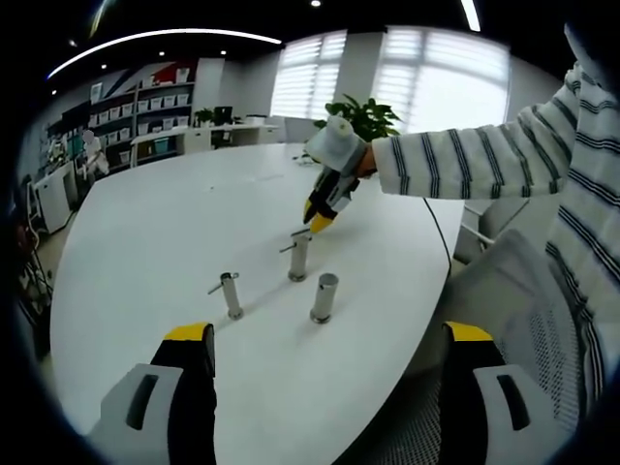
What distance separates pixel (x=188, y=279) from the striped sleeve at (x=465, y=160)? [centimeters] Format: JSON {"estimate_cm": 43.5}
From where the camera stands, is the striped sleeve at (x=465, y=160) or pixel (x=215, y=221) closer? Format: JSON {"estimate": "striped sleeve at (x=465, y=160)"}
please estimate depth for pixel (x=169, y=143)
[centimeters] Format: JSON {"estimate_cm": 330.6}
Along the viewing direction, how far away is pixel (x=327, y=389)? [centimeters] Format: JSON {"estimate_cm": 16.0}
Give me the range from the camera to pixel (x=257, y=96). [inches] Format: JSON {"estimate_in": 153.7}
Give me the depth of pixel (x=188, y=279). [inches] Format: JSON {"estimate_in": 9.4}
